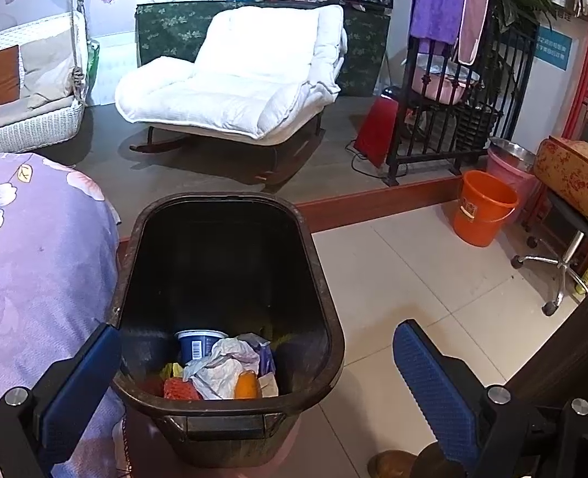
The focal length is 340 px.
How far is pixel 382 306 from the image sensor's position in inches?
45.18

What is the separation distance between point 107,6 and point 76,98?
4.392 feet

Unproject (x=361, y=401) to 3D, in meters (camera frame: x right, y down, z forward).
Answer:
(0.199, 0.457, 0.872)

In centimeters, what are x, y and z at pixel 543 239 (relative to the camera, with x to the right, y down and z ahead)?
(136.7, 1.1, 147.9)

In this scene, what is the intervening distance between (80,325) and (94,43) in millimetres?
2530

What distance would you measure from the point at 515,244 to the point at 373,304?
1003mm

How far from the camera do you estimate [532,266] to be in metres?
1.399

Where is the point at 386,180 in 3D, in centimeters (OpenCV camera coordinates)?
(43.8, -27.0, 152.9)

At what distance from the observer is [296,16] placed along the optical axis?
5.091ft

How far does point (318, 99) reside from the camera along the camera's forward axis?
1.331m

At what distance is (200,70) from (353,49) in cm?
144.1

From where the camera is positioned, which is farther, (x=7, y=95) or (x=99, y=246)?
(x=7, y=95)

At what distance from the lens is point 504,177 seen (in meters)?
1.495

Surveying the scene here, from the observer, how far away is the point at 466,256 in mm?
1404

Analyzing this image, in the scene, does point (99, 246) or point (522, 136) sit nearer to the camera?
point (99, 246)

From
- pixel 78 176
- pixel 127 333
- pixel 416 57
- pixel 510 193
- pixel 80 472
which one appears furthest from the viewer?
pixel 510 193

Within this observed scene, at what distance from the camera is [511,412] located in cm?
6.2

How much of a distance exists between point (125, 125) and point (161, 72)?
2.459 ft

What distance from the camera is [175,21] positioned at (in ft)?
5.743

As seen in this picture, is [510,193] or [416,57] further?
[510,193]

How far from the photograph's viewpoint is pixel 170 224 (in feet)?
1.431

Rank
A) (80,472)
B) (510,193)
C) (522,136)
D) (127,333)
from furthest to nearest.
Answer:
(522,136) > (510,193) > (127,333) > (80,472)

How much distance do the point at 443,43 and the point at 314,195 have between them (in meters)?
0.871
